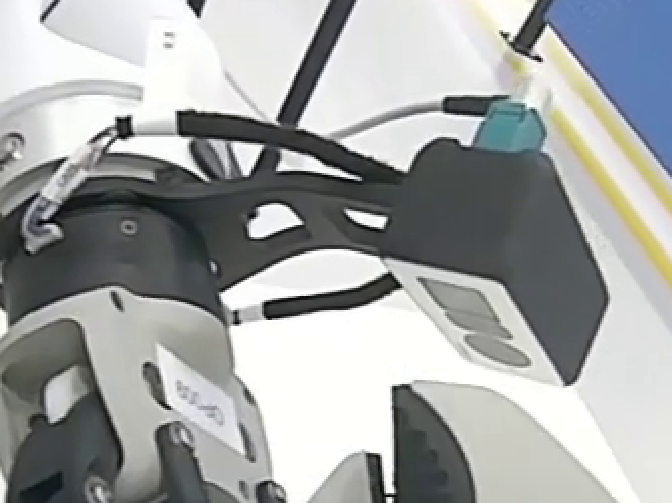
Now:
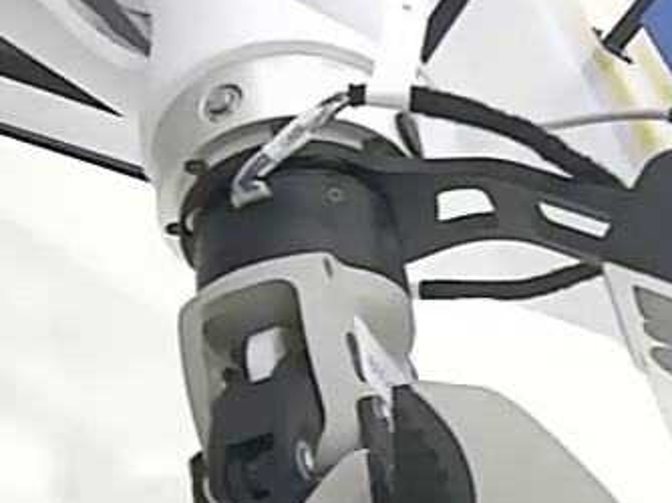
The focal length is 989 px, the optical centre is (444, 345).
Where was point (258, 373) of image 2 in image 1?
[56, 414]
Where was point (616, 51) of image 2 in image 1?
[525, 51]
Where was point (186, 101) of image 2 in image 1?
out of view
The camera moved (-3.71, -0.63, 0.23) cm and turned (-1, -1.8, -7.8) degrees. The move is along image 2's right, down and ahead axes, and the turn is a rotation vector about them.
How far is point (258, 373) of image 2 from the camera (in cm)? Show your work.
In image 1: (56, 414)
Lens distortion: small
Without the rotation = (56, 414) rotated by (1, 1.8, 7.8) degrees = (87, 345)
Parallax in x = 87 − 258 = -171 px
Pixels from centre = 87 − 444 = -357 px
Depth = (focal length × move right − pixels from centre × move ahead) / parallax = (989 × (-3.71) − (-357) × 0.23) / (-171) = (-3669.19 − (-82.11)) / (-171) = -3587.08 / (-171) = 21.0 cm
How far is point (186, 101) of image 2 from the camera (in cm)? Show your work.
In image 1: out of view, so can't triangulate
Depth by eye ≈ 25.8 cm
